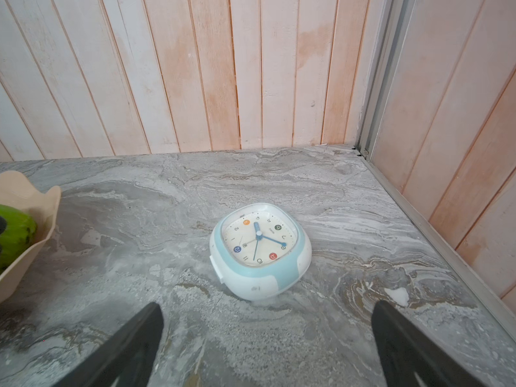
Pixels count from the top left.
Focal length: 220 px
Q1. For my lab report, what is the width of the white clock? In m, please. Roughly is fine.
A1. 0.10

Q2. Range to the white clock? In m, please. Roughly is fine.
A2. 0.22

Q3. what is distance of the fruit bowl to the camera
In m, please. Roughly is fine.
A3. 0.27

